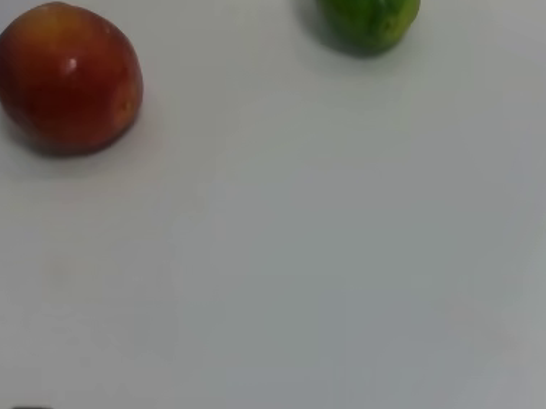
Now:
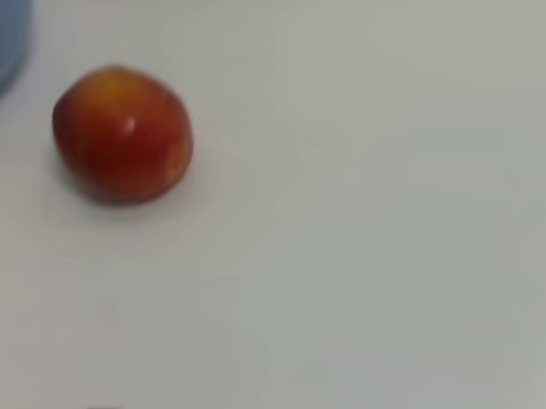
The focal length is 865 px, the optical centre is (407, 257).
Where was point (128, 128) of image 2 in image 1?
[70, 69]
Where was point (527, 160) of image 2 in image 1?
[501, 93]
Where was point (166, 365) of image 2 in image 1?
[120, 317]
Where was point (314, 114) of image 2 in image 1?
[274, 55]
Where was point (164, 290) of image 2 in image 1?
[117, 241]
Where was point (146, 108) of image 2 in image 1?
[88, 46]
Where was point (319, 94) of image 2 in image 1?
[278, 35]
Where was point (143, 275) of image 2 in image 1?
[94, 227]
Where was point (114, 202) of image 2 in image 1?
[62, 153]
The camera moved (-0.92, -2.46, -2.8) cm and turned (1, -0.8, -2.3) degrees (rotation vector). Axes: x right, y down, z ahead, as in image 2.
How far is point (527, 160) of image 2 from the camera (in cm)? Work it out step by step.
Match in image 1: (501, 93)
Lens distortion: small
With the camera's turn undone = (501, 93) rotated by (-1, 0.8, 2.3) degrees = (519, 112)
Disparity in y = 112 − 160 = -48 px
Pixels from centre = 112 − 257 = -145 px
Depth = (focal length × move down − pixels from centre × move ahead) ÷ disparity = (865 × (-2.46) − (-145) × (-2.8)) ÷ (-48) = (-2127.9 − 406) ÷ (-48) = -2533.9 ÷ (-48) = 52.8 cm
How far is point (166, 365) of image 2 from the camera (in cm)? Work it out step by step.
Match in image 1: (120, 317)
Lens distortion: small
With the camera's turn undone = (120, 317) rotated by (-1, 0.8, 2.3) degrees = (131, 321)
Disparity in y = 321 − 365 = -44 px
Pixels from centre = 321 − 257 = 64 px
Depth = (focal length × move down − pixels from centre × move ahead) ÷ disparity = (865 × (-2.46) − 64 × (-2.8)) ÷ (-44) = (-2127.9 − (-179.2)) ÷ (-44) = -1948.7 ÷ (-44) = 44.3 cm
